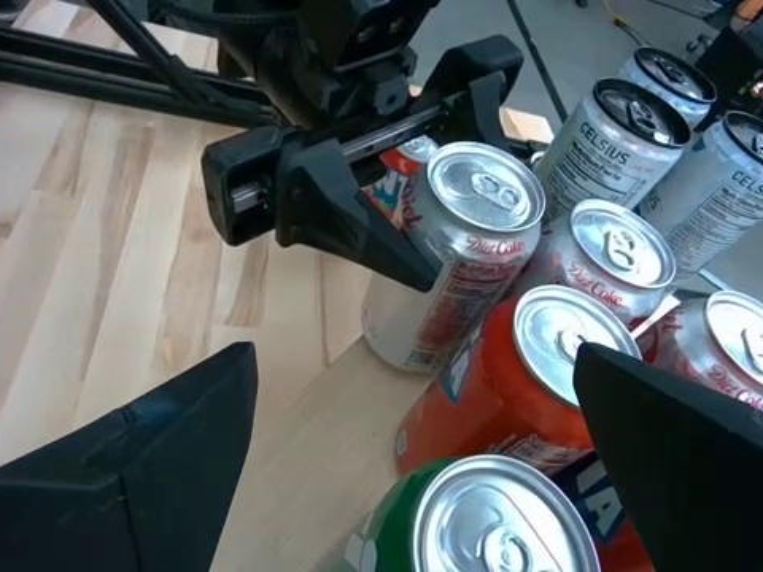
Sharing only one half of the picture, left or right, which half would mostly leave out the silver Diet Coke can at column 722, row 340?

left

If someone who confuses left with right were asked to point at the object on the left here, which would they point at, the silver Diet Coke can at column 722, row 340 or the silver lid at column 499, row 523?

the silver Diet Coke can

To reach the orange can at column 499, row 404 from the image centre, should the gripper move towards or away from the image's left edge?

away from

